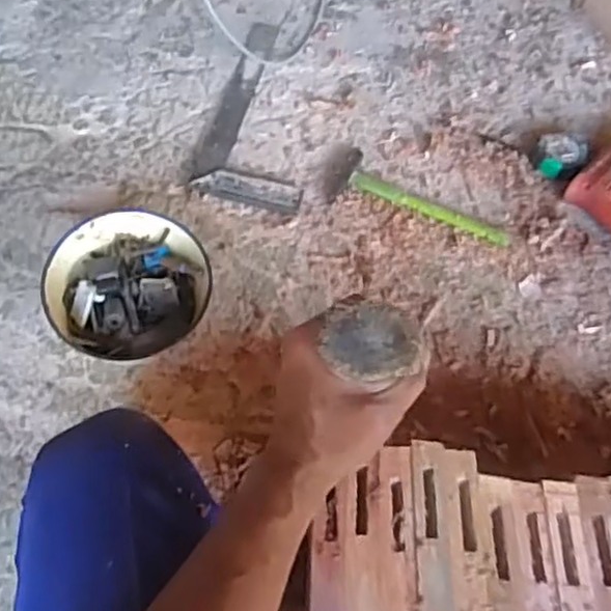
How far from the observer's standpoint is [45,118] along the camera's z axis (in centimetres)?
96.0

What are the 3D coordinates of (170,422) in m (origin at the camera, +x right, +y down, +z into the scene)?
(-0.142, 0.118, 0.724)

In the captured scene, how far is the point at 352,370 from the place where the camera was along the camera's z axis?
407mm

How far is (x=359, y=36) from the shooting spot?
3.563ft

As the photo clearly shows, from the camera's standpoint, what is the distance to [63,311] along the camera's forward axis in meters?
0.755

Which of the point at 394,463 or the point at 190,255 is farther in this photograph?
the point at 190,255

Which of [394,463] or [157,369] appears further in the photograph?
[157,369]

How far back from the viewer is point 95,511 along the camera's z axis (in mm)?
450

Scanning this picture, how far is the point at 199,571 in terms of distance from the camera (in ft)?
1.310

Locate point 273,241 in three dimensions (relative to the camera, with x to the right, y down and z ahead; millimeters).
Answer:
(-45, -86, 897)

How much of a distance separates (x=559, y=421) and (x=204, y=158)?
1.795 feet

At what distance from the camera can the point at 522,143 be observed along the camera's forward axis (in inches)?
39.81

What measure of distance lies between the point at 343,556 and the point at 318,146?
56.7 centimetres

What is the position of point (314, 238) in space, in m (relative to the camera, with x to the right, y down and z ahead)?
(0.009, -0.091, 0.907)

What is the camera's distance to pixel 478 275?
90.3 centimetres

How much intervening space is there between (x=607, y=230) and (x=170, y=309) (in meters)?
0.571

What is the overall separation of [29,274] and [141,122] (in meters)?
0.288

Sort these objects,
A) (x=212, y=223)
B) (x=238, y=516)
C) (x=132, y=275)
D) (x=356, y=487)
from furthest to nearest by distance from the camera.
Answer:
1. (x=212, y=223)
2. (x=132, y=275)
3. (x=356, y=487)
4. (x=238, y=516)

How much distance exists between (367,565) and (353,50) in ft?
2.519

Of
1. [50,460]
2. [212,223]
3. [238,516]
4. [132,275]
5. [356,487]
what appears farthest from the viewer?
[212,223]

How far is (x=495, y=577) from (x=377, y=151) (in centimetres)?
57.2

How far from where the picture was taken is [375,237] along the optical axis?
3.008 feet

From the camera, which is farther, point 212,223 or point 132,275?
point 212,223
